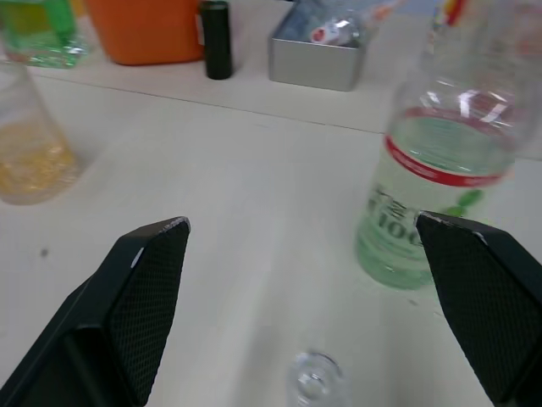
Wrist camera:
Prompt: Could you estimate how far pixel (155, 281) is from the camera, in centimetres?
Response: 7.5 cm

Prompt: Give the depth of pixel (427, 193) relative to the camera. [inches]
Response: 6.7 in

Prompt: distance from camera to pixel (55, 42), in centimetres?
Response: 42.7 cm

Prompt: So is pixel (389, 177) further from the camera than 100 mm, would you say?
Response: Yes

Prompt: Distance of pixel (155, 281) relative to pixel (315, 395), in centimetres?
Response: 14.1 cm

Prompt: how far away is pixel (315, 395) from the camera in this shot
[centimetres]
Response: 17.5 cm

